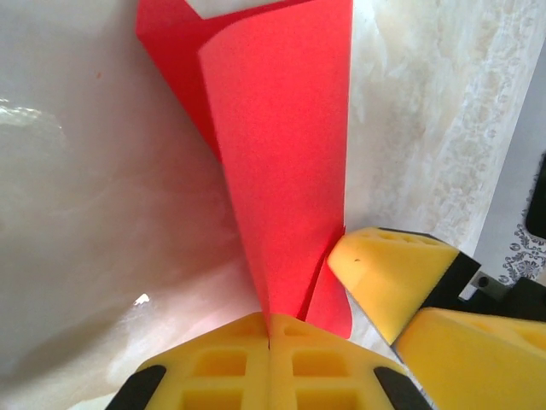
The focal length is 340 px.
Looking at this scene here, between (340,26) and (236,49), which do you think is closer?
(236,49)

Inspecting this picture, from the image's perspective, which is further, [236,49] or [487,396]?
[236,49]

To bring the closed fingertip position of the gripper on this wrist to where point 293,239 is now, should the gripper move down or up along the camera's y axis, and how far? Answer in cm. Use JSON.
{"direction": "up", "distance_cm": 2.2}

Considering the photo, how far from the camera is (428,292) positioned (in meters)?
0.144

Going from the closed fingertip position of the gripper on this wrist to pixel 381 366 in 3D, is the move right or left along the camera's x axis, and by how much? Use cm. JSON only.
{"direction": "right", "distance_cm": 2.1}

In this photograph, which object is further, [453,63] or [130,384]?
[453,63]

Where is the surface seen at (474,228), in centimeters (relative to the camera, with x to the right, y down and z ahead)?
(28.9, 2.9, 46.4)

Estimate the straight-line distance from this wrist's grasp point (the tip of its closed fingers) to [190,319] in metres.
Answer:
0.030

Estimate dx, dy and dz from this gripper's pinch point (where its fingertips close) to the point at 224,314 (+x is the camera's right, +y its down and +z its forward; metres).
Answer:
(-0.016, 0.004, 0.027)

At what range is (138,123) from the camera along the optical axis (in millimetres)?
78

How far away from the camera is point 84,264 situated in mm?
78

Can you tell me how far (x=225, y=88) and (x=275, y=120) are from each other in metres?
0.023

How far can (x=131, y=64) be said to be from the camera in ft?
0.238

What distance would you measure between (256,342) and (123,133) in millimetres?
55

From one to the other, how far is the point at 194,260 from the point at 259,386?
51 mm

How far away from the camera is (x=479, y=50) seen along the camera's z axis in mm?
255

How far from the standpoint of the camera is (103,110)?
7.1cm

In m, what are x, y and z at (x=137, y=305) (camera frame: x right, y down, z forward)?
(-0.036, 0.027, 0.092)

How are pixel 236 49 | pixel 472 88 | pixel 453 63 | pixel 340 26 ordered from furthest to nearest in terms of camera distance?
pixel 472 88, pixel 453 63, pixel 340 26, pixel 236 49

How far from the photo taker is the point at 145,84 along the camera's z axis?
0.076 metres

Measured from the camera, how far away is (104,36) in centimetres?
6.7

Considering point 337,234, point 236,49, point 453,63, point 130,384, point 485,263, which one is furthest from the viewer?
point 485,263

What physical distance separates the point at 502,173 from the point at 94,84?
24.77 inches

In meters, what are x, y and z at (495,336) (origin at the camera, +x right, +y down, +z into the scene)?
(0.046, 0.026, 0.068)

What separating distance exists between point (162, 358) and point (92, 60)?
0.201 ft

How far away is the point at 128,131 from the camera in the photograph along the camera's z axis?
0.076m

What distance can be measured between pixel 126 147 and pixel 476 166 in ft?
1.263
